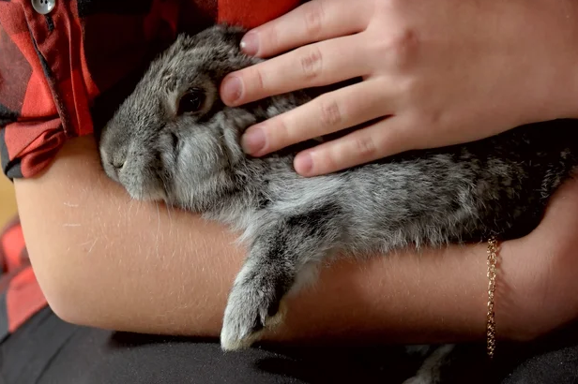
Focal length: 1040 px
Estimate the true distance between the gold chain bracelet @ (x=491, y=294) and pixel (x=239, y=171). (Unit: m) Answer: Between the gold chain bracelet @ (x=491, y=294) and pixel (x=239, y=171), the distance is 0.133 metres.
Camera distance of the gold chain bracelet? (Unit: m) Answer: From the lens, the gold chain bracelet is about 0.494 metres away.
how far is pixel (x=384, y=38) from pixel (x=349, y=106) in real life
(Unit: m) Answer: The distance from pixel (x=349, y=106) to pixel (x=384, y=38) is 0.034 metres.
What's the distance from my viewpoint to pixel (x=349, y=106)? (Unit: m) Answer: Pixel (x=349, y=106) has a depth from the camera of 0.476 metres.
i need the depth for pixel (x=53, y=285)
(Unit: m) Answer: Relative to the camera, pixel (x=53, y=285) sits at a depth of 0.501 metres.
